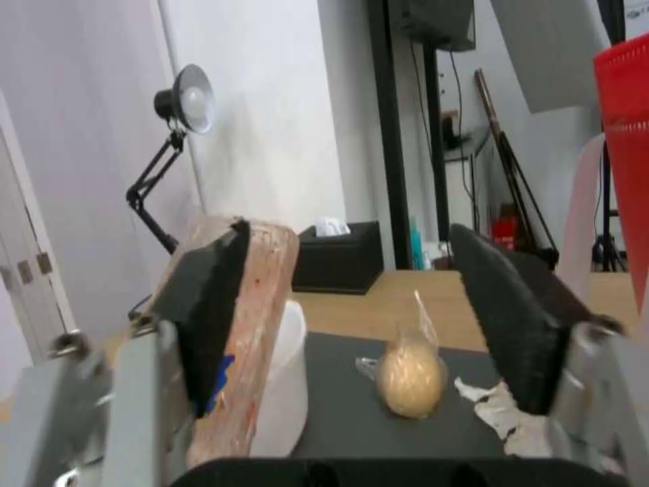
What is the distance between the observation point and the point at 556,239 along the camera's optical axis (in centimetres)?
255.5

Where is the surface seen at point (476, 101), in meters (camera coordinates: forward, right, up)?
(2.615, 1.199, 0.822)

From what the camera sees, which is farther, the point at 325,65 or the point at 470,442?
the point at 325,65

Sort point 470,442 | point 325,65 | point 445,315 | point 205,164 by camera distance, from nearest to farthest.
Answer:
point 470,442, point 445,315, point 325,65, point 205,164

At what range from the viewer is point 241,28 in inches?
34.28

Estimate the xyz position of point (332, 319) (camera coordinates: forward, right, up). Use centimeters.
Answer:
(66.6, 1.3, -12.1)

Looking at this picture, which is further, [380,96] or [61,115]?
[61,115]

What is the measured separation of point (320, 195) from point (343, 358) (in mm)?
405

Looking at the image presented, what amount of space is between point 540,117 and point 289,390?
2758mm

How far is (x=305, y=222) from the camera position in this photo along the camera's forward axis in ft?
2.991

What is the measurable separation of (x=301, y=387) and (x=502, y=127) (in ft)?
8.905

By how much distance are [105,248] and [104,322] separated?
0.655 feet

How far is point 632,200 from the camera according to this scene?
0.149 metres

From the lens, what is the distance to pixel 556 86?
151.8 centimetres

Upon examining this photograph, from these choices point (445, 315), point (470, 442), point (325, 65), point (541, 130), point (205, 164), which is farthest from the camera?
point (541, 130)

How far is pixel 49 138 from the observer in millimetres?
1070

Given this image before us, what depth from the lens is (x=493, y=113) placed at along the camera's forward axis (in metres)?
2.485

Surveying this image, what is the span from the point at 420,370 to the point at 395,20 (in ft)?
2.047

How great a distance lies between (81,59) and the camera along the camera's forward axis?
3.806ft

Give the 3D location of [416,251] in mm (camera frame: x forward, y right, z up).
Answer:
(1042, 286, -27)

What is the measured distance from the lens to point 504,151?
2420 millimetres

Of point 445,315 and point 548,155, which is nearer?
point 445,315

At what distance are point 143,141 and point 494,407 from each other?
1205 mm
